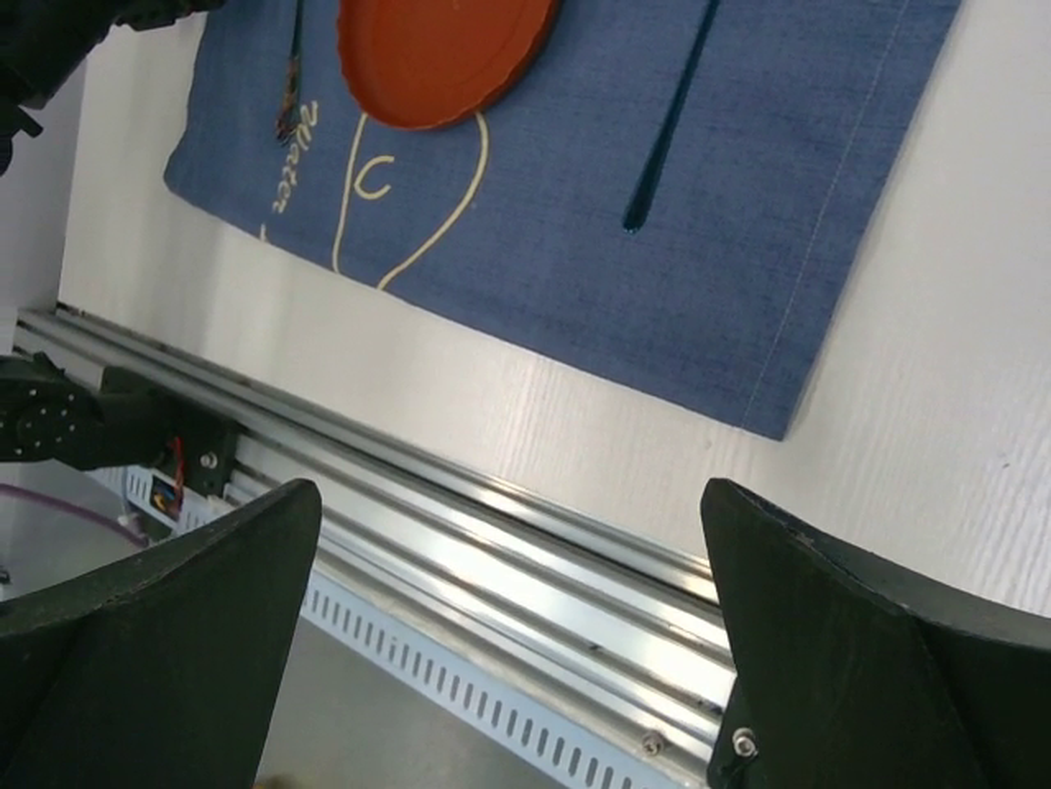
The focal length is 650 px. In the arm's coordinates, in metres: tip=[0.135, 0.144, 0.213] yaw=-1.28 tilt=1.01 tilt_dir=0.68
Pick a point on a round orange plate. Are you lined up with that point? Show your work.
Round orange plate: at (424, 61)
Going straight down, the gripper lands at: (722, 449)
Offset right in the picture ≈ -0.183 m
Offset up in the picture ≈ 0.245 m
Picture right, in the arm's axes = (cos(yaw), sin(yaw)) = (cos(-1.28), sin(-1.28)) = (0.287, -0.958)
Picture up, in the arm's axes = (-sin(yaw), cos(yaw)) = (0.958, 0.287)
Move = offset right × picture right + offset up × picture up = -0.183 × (0.287, -0.958) + 0.245 × (0.958, 0.287) = (0.182, 0.246) m
Target = tip + move = (0.135, 0.144) + (0.182, 0.246) = (0.317, 0.390) m
Length of the move = √(0.182² + 0.246²) = 0.306 m
Lined up (within 0.02 m)? 0.306 ≥ 0.02, so no
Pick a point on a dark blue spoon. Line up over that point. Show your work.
Dark blue spoon: at (647, 184)
Going straight down, the gripper lands at: (722, 449)
Offset right in the picture ≈ -0.036 m
Offset up in the picture ≈ 0.140 m
Picture right, in the arm's axes = (cos(yaw), sin(yaw)) = (cos(-1.28), sin(-1.28)) = (0.287, -0.958)
Picture up, in the arm's axes = (-sin(yaw), cos(yaw)) = (0.958, 0.287)
Move = offset right × picture right + offset up × picture up = -0.036 × (0.287, -0.958) + 0.140 × (0.958, 0.287) = (0.124, 0.075) m
Target = tip + move = (0.135, 0.144) + (0.124, 0.075) = (0.259, 0.219) m
Length of the move = √(0.124² + 0.075²) = 0.145 m
Lined up before the move (within 0.02 m)? 0.145 ≥ 0.02, so no
